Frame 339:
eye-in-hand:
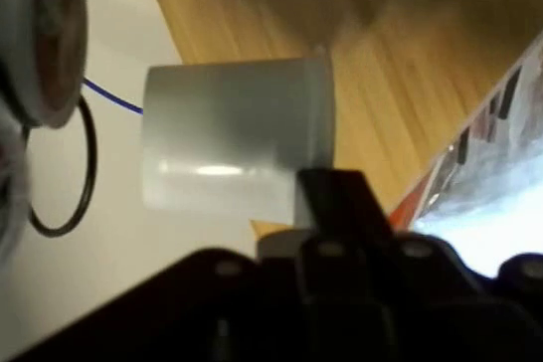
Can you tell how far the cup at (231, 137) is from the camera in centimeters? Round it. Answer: Its depth is about 18 cm.
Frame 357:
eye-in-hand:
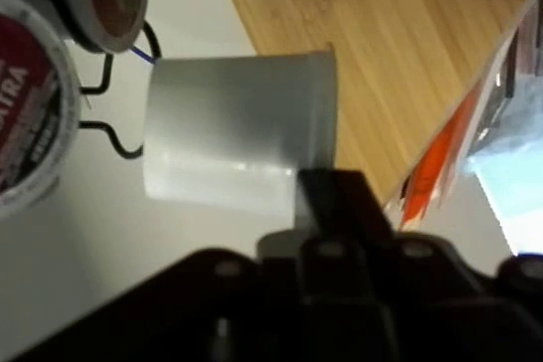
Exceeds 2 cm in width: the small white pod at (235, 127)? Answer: yes
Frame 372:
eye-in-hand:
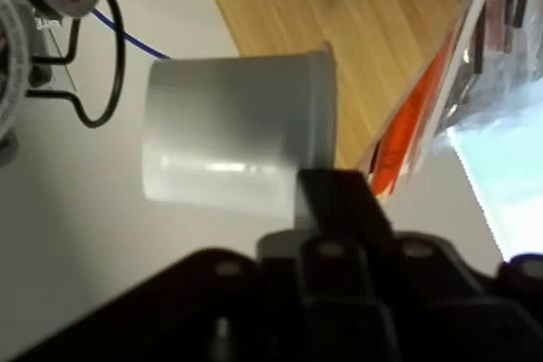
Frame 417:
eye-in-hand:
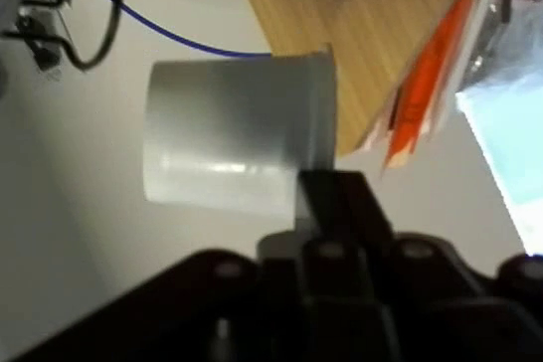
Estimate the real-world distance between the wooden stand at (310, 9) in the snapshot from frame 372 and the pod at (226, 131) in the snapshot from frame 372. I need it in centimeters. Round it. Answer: Close to 13 cm.
